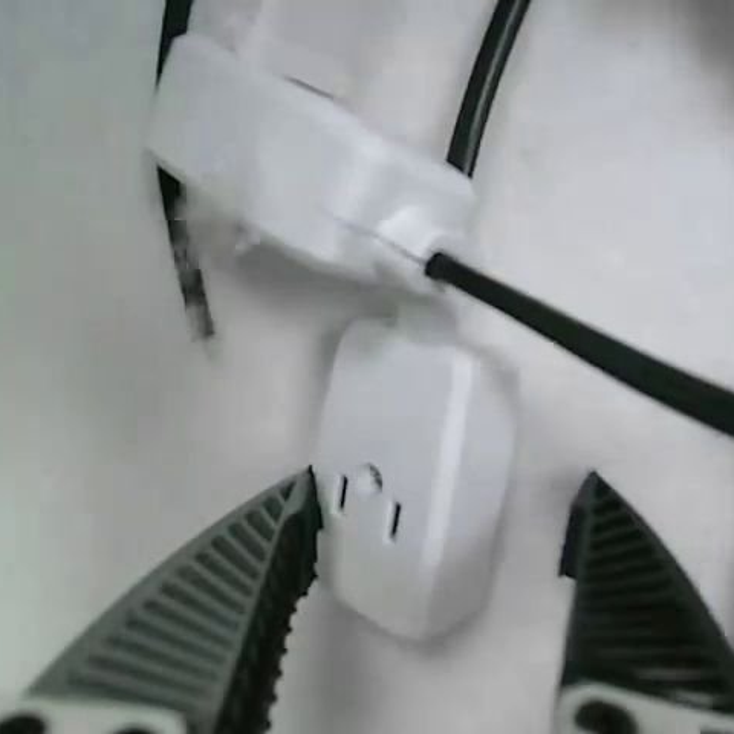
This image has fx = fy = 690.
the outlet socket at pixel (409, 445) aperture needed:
4 cm
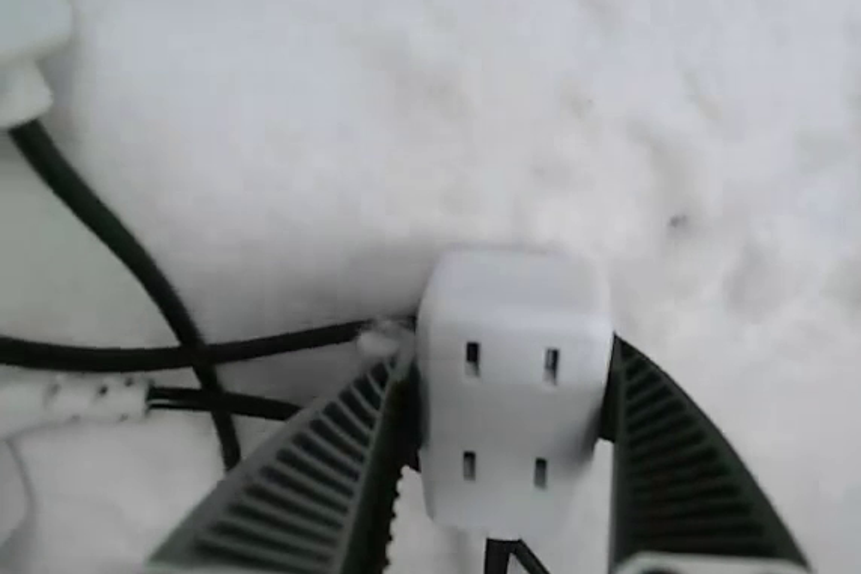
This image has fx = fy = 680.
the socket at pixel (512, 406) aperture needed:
3 cm
